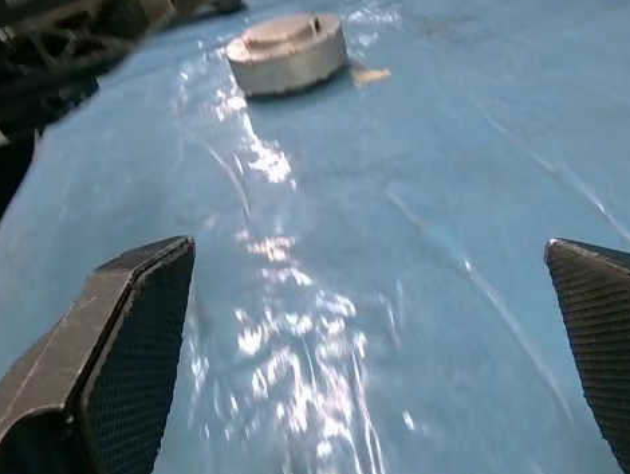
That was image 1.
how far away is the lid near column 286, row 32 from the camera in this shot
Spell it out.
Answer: Thirty-eight centimetres.
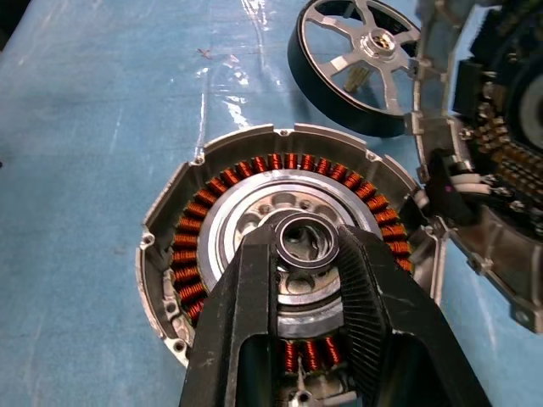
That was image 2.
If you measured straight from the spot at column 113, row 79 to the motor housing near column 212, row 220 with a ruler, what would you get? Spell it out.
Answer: Thirteen centimetres.
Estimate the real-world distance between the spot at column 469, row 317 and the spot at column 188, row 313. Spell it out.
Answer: Ten centimetres.
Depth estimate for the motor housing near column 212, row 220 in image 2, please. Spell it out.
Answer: Twelve centimetres.
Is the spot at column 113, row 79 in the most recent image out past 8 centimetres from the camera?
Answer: Yes.
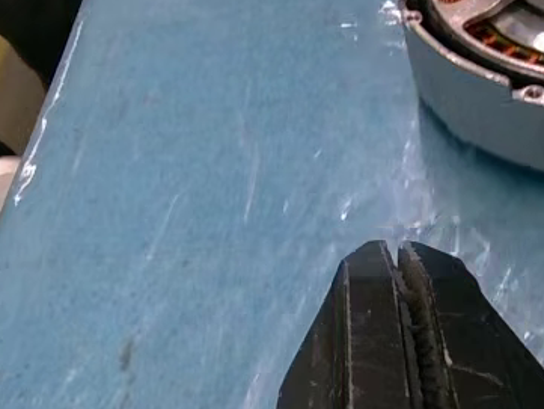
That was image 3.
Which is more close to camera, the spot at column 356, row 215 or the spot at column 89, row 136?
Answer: The spot at column 356, row 215.
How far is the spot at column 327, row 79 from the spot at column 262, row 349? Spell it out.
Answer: Eight centimetres.
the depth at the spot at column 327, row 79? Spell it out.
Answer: Seventeen centimetres.
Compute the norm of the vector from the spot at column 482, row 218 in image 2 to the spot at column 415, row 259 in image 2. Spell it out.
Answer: Three centimetres.
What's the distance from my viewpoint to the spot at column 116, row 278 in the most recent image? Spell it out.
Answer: Fifteen centimetres.
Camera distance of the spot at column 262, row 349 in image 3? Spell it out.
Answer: Thirteen centimetres.
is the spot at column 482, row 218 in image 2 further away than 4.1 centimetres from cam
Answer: Yes.
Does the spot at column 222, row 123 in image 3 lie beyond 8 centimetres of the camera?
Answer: Yes.
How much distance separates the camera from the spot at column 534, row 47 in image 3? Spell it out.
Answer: Twelve centimetres.
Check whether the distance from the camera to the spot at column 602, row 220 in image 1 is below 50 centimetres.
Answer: Yes.
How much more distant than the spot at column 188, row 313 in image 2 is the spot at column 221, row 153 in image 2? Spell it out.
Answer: Three centimetres.
